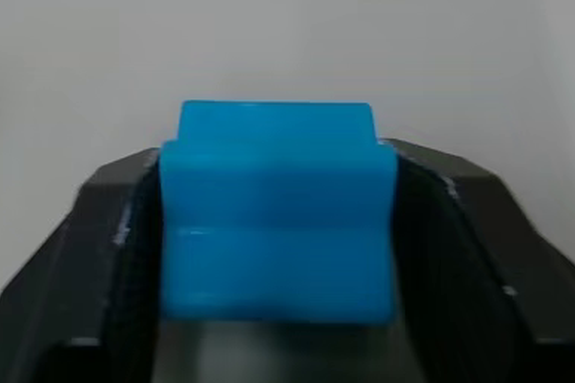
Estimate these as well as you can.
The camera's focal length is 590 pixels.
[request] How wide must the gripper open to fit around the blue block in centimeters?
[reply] roughly 3.1 cm
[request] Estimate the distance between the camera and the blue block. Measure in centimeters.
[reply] roughly 8.1 cm
